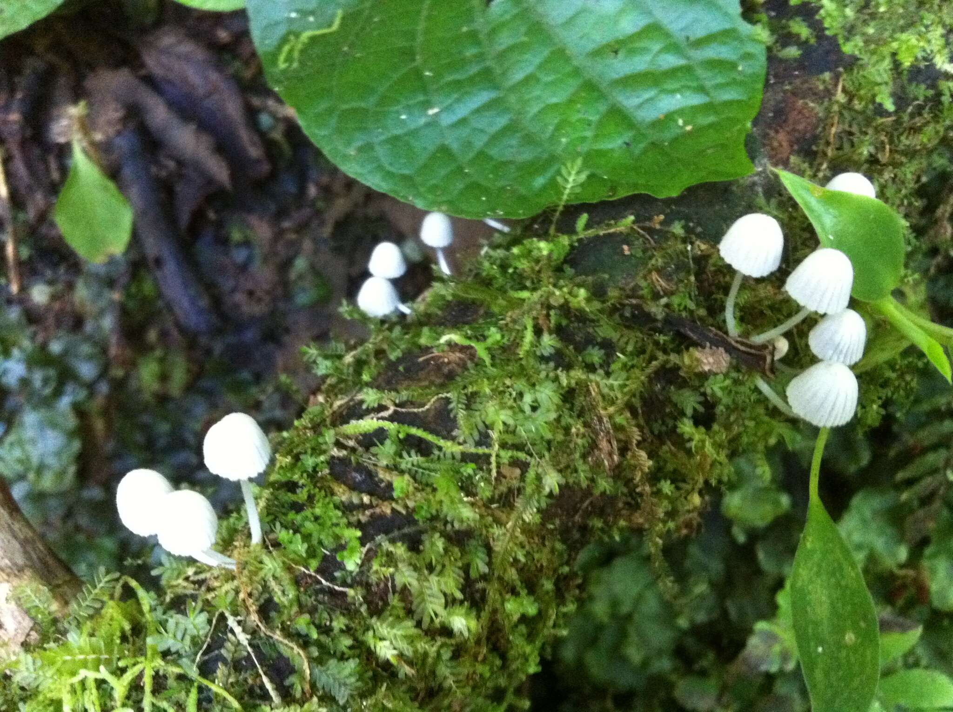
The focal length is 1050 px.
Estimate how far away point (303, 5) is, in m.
0.171
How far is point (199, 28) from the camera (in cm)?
25.6
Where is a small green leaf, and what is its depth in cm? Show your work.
Location: (855, 233)
Edges: (785, 171), (899, 283)
Span in pixels = sqrt((899 - 785)^2 + (283 - 171)^2) = 160 px
True span: about 2.5 cm
Distance from the camera = focal length * true span / span in pixels = 1050 * 2.5 / 160 = 16.4 cm
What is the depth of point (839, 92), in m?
0.187
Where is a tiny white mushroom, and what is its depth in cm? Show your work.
Location: (238, 458)
Edges: (228, 414), (258, 542)
Span in pixels = sqrt((258 - 228)^2 + (542 - 414)^2) = 131 px
True span: about 2.0 cm
Distance from the camera = focal length * true span / span in pixels = 1050 * 2.0 / 131 = 16.0 cm
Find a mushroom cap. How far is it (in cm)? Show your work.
Location: (822, 281)
Edges: (796, 301), (849, 259)
Span in pixels = sqrt((849 - 796)^2 + (301 - 259)^2) = 68 px
True span: about 1.1 cm
Distance from the camera = focal length * true span / span in pixels = 1050 * 1.1 / 68 = 17.0 cm
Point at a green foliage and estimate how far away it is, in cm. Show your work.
Location: (92, 211)
Edges: (72, 142), (106, 259)
Span in pixels = sqrt((106 - 72)^2 + (259 - 142)^2) = 122 px
True span: about 2.8 cm
Distance from the camera = focal length * true span / span in pixels = 1050 * 2.8 / 122 = 24.1 cm
